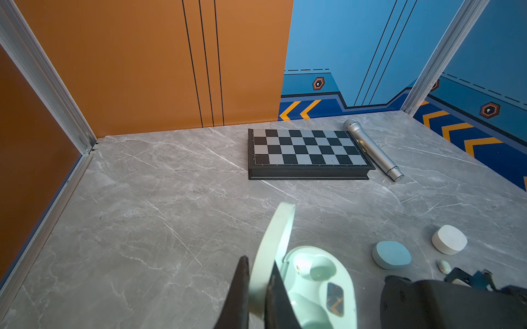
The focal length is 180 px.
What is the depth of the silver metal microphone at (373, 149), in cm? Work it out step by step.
True size ≈ 22.8 cm
Endpoints: (346, 120), (400, 178)
Size in pixels = √((400 − 346)² + (178 − 120)²) = 79 px
Depth = focal length × true size / size in pixels = 180 × 22.8 / 79 = 51.9 cm
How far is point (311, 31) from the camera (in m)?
0.535
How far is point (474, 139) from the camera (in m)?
0.619
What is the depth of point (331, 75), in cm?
63.7
